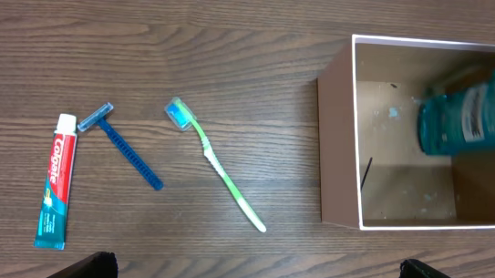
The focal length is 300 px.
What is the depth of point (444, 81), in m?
0.388
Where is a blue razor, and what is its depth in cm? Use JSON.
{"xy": [96, 118], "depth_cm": 32.8}
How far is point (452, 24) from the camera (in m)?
0.419
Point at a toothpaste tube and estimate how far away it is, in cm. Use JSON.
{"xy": [49, 238], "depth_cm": 31.1}
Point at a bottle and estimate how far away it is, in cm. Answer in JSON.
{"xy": [489, 117], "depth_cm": 28.9}
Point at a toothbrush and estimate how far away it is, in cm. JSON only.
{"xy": [180, 115], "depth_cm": 34.5}
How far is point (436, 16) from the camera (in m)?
0.418
